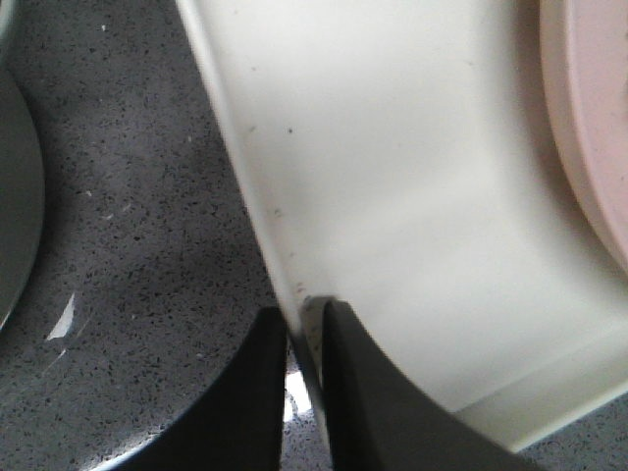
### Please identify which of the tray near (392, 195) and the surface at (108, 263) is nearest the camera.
the tray near (392, 195)

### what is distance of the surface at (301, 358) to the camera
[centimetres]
approximately 9.6 cm

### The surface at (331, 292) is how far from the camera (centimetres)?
approximately 11.3 cm

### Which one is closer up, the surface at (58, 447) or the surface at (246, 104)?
the surface at (246, 104)

